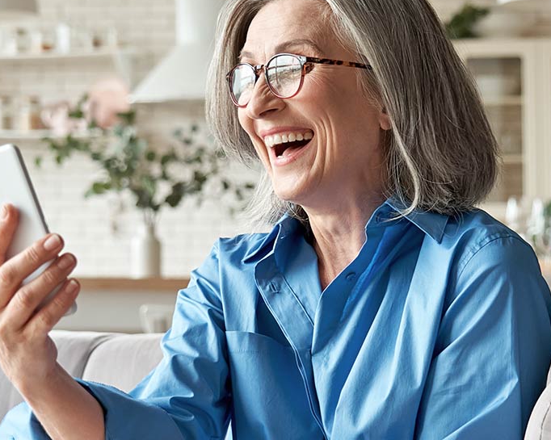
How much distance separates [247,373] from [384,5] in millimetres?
504

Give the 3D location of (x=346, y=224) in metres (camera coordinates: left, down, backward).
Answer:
(-0.09, 0.01, -1.43)

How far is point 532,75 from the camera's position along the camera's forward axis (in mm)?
6517

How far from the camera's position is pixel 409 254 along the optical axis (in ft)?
4.44

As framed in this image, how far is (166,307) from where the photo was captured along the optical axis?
3862mm

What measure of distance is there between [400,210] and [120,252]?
18.7 feet

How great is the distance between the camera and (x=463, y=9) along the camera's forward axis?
6.58 m

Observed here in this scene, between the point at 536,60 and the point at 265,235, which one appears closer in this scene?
the point at 265,235

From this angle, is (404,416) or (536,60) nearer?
(404,416)

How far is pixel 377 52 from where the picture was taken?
1.36 m

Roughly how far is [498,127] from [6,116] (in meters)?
3.13

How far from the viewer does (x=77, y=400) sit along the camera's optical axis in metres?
1.19

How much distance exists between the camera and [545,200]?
254 inches

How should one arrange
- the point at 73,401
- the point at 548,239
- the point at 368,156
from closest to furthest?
the point at 73,401
the point at 368,156
the point at 548,239

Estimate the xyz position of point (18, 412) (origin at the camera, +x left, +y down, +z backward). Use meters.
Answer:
(0.31, 0.23, -1.26)

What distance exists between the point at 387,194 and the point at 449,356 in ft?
0.98

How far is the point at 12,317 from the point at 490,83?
5818 millimetres

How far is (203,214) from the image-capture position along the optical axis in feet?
22.5

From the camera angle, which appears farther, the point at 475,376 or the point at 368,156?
the point at 368,156

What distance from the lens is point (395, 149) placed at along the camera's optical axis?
144cm

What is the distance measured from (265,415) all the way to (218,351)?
0.37 feet

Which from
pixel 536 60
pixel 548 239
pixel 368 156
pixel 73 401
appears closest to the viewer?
pixel 73 401

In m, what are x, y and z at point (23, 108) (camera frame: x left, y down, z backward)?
(1.63, -0.72, -6.84)
